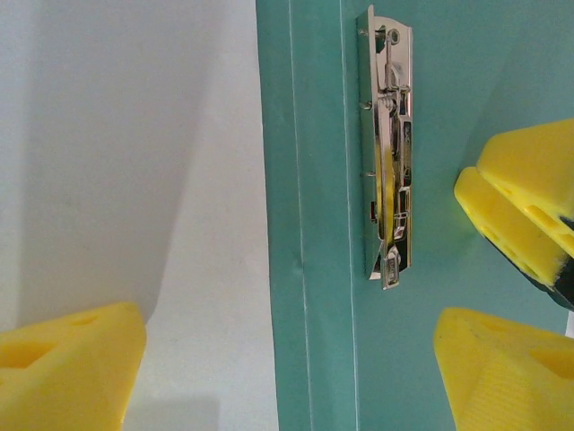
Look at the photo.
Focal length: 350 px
The z-distance from the camera to point x=42, y=202 is 0.078 m.
The z-distance from the camera to the metal clip at x=392, y=144 is 0.129 m.
The z-distance from the camera to point x=219, y=353 is 0.106 m.
The z-distance from the camera to point x=161, y=165 is 0.091 m.
The z-distance from the camera to point x=500, y=163 is 0.121 m.
The z-distance from the camera to point x=149, y=230 is 0.091 m.
The metal clip at x=392, y=144 and point x=500, y=163 sit about 0.037 m from each other.
The z-distance from the camera to point x=278, y=189 is 0.112 m.
